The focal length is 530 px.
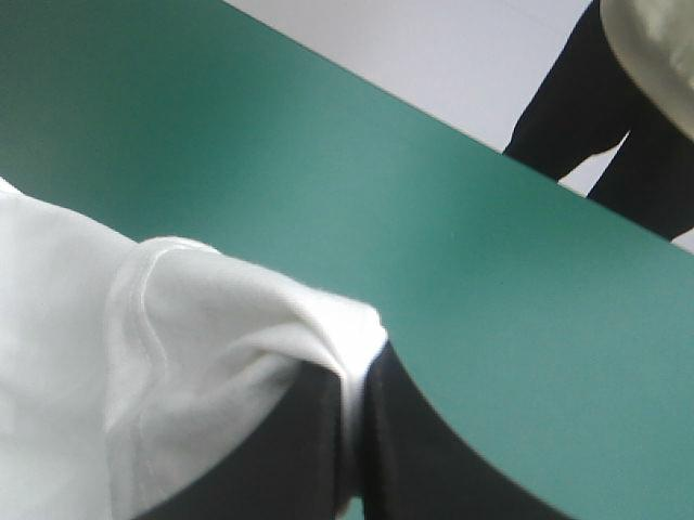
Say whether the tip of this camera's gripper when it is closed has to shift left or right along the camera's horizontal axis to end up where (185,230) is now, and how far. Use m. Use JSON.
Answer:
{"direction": "left", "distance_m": 0.141}

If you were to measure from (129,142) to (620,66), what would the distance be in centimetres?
63.1

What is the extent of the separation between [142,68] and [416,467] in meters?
0.56

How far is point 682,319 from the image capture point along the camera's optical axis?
0.58m

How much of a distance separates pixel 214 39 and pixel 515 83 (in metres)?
1.41

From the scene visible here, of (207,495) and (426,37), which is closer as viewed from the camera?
(207,495)

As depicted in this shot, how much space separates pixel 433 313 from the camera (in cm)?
49.9

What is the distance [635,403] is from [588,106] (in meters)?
0.47

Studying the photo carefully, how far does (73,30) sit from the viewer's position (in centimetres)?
54.4

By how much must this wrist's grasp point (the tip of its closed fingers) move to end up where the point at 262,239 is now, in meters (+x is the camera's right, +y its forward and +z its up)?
(-0.077, 0.364, 0.027)

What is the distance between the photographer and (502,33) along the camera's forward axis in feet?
6.24

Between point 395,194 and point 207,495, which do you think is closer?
point 207,495

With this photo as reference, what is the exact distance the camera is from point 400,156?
587mm

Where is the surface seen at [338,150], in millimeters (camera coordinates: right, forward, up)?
(-7, 566, 90)

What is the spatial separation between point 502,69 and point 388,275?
1.50 m

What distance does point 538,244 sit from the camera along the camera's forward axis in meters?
0.58

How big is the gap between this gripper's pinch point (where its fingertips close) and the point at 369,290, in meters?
0.37

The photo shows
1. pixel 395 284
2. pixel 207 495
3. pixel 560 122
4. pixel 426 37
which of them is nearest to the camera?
pixel 207 495

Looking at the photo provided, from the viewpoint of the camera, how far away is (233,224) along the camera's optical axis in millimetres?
485

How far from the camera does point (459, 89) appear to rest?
1698 mm

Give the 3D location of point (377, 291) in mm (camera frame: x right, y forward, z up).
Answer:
(30, 495, -53)

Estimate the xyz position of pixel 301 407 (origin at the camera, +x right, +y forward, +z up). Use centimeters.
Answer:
(-0.7, 8.8, -2.8)

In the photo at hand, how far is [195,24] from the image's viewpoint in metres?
0.60

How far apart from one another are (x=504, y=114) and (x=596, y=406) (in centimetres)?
134.3

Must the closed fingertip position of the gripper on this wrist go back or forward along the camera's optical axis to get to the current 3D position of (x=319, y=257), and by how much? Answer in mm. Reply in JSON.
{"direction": "forward", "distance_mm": 373}

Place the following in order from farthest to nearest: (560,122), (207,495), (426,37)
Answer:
(426,37) → (560,122) → (207,495)
